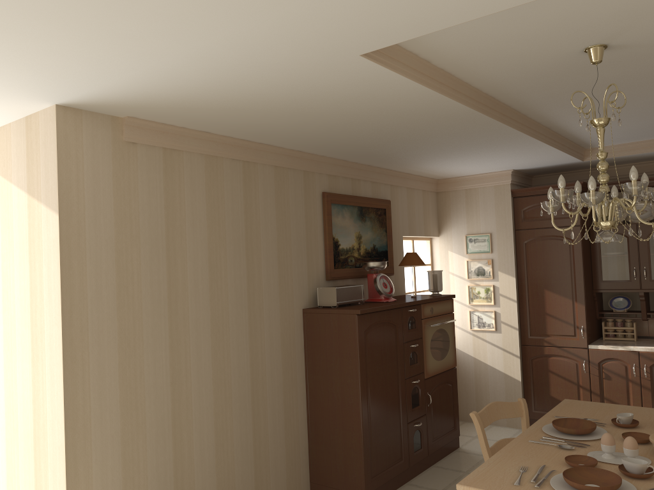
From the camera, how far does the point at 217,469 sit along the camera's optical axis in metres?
3.42

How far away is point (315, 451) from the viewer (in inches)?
159

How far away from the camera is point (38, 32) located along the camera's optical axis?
1.94m

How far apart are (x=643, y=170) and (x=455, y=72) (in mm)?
3439

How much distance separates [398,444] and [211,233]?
6.86 feet

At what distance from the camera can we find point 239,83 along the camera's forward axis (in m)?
2.57

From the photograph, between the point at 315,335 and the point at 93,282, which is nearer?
the point at 93,282

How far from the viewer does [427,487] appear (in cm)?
414

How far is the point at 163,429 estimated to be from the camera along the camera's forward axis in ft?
10.3

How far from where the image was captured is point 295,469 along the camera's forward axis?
3.97m

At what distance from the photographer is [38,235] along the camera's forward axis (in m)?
2.85

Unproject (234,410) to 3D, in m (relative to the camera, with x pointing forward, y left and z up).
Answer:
(3.55, 0.58, -1.04)

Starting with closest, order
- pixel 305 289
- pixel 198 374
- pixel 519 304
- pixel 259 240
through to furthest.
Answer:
pixel 198 374 → pixel 259 240 → pixel 305 289 → pixel 519 304

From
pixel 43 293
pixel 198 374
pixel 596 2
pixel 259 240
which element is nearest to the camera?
pixel 596 2

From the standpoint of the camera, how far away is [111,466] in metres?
2.87

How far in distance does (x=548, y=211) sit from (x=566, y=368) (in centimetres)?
309

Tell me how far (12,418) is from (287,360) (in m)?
1.70

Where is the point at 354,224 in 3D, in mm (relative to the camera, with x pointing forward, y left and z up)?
(4690, -230, 172)

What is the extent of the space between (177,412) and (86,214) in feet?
4.00

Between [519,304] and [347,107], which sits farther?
[519,304]

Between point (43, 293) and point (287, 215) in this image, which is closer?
point (43, 293)

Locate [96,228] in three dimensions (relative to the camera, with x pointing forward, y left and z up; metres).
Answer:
(2.88, 1.17, 0.08)

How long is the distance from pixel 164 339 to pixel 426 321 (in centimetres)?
224
